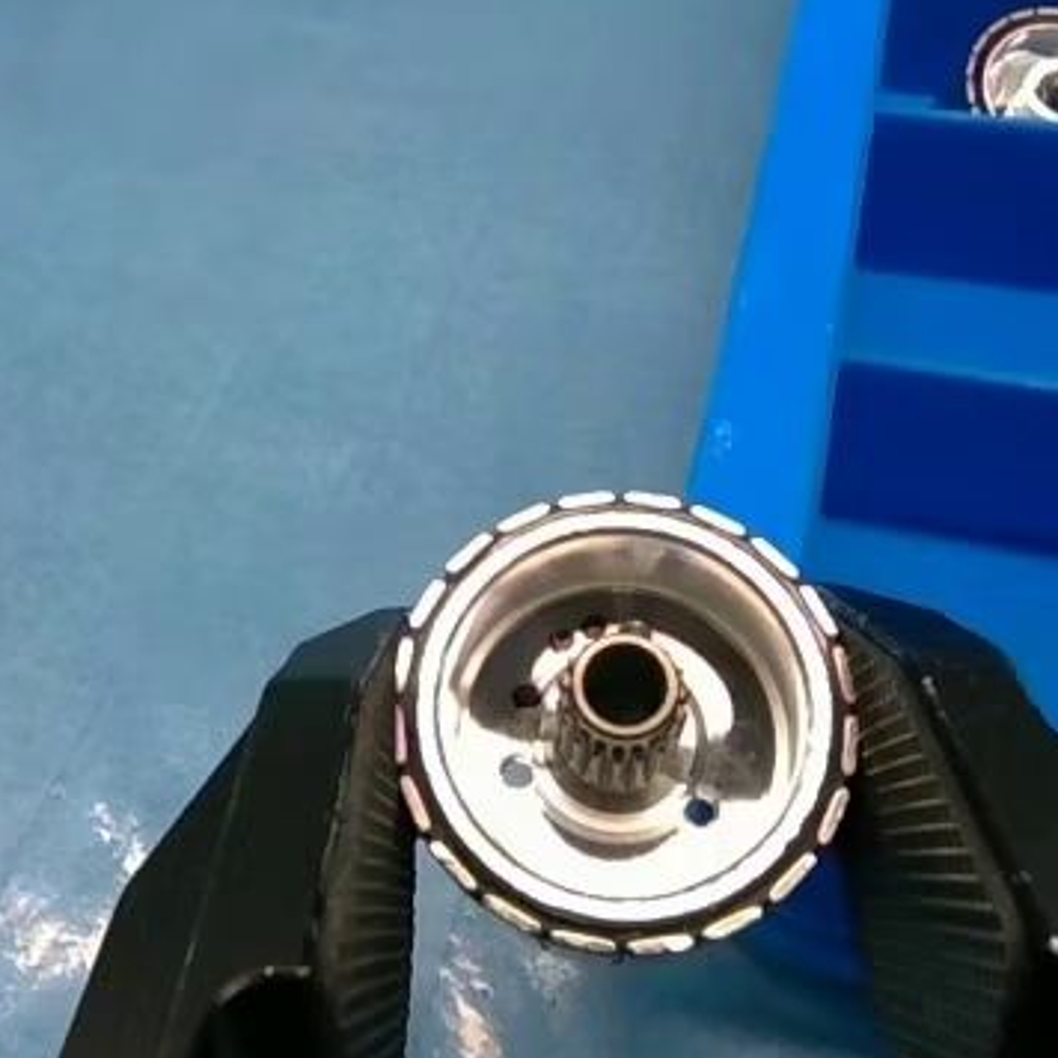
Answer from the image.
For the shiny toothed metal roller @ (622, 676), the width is 3.4cm.
